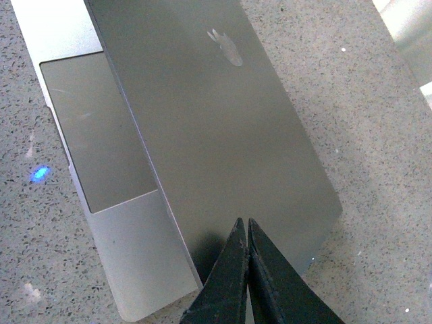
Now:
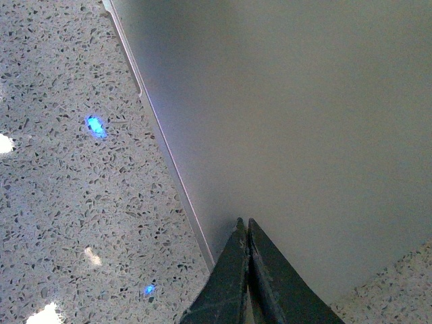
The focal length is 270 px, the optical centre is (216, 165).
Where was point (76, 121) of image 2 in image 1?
[20, 183]
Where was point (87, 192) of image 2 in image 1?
[25, 236]
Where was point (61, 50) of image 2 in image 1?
[11, 131]
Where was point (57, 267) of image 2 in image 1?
out of view
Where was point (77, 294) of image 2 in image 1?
[10, 314]
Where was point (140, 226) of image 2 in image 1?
[65, 260]
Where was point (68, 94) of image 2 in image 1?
[15, 163]
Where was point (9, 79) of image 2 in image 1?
out of view
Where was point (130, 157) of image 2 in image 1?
[60, 210]
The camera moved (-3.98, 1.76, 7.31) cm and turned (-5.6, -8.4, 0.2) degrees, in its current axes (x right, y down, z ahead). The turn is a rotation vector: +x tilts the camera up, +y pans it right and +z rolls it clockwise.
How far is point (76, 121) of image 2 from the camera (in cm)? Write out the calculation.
In image 1: (20, 183)
Lens distortion: small
Corrected for the turn = (20, 183) rotated by (5.6, 8.4, -0.2) degrees = (75, 157)
Shift in y = 157 − 121 = 36 px
Pixels from centre = 157 − 165 = -8 px
Depth = (focal length × move down − pixels from centre × move ahead) ÷ shift = (270 × 1.76 − (-8) × 7.31) ÷ 36 = (475.2 − (-58.48)) ÷ 36 = 533.68 ÷ 36 = 14.8 cm
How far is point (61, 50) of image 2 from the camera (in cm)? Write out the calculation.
In image 1: (11, 131)
Lens distortion: small
Corrected for the turn = (11, 131) rotated by (5.6, 8.4, -0.2) degrees = (65, 109)
Shift in y = 109 − 50 = 59 px
Pixels from centre = 109 − 165 = -56 px
Depth = (focal length × move down − pixels from centre × move ahead) ÷ shift = (270 × 1.76 − (-56) × 7.31) ÷ 59 = (475.2 − (-409.36)) ÷ 59 = 884.56 ÷ 59 = 15.0 cm
